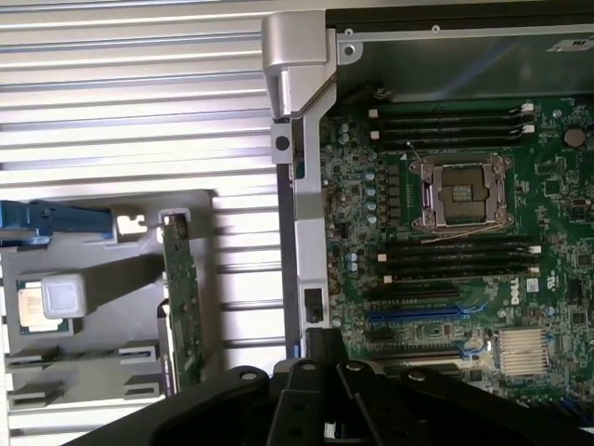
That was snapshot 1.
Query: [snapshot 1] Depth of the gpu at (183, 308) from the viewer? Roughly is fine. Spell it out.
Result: Thirty-two centimetres.
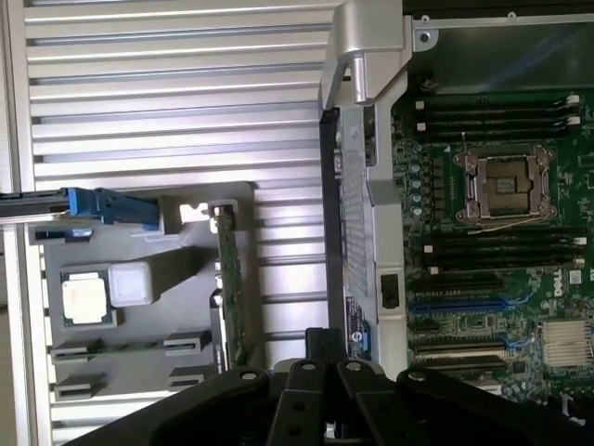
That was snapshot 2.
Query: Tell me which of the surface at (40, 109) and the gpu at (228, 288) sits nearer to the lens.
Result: The gpu at (228, 288).
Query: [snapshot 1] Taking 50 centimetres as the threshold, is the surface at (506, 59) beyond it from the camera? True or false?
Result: False.
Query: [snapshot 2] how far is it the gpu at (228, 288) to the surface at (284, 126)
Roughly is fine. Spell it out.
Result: Seventeen centimetres.
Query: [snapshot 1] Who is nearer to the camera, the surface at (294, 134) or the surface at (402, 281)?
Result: The surface at (294, 134).
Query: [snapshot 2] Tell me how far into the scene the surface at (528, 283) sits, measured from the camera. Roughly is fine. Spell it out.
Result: Thirty-six centimetres.
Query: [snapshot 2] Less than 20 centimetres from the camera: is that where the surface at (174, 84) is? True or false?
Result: False.
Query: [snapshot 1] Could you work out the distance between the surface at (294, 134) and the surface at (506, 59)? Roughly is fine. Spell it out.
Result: Seventeen centimetres.
